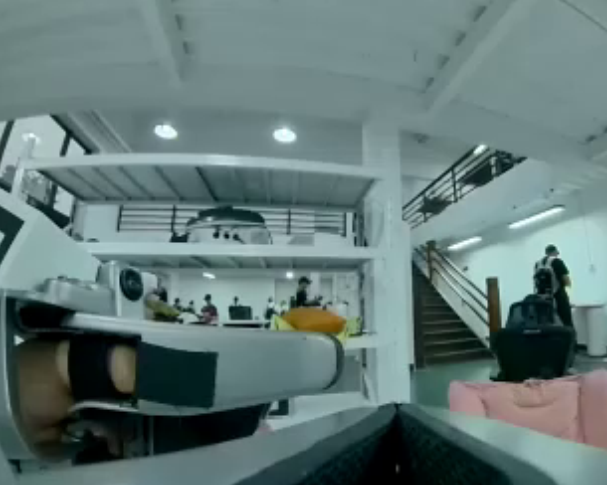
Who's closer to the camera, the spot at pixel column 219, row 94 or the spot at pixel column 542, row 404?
the spot at pixel column 542, row 404

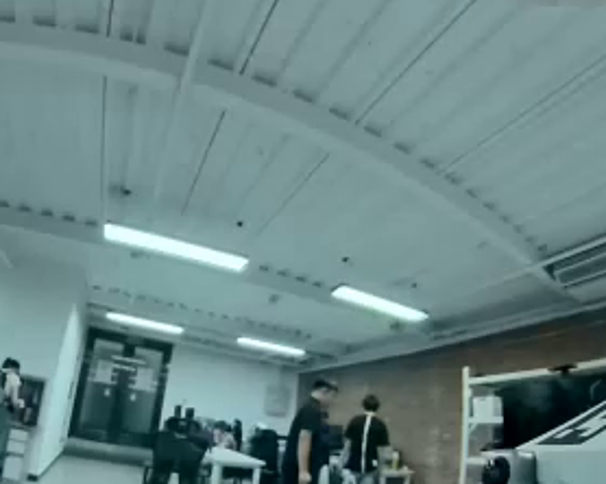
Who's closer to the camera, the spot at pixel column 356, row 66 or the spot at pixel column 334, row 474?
the spot at pixel column 356, row 66

